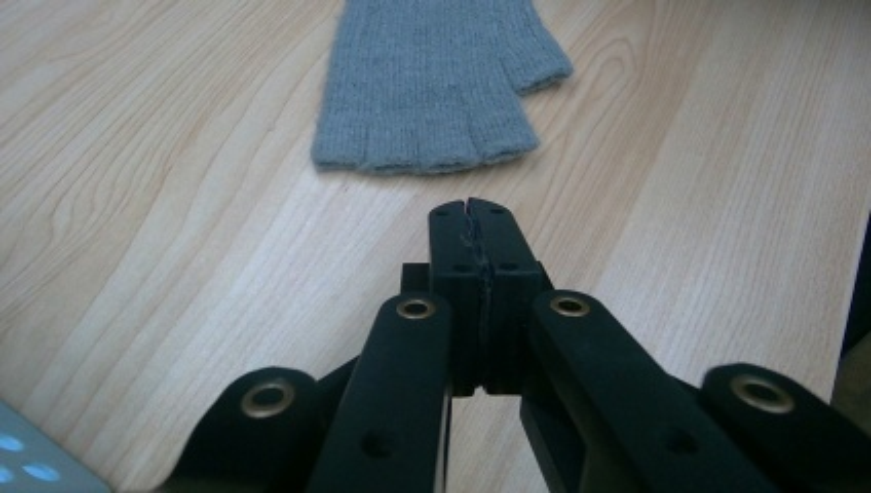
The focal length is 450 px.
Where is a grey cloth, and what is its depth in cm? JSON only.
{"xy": [436, 60], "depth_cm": 20.1}
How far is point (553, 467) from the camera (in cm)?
6.8
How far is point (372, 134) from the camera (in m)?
0.186
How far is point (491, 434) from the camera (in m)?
0.145
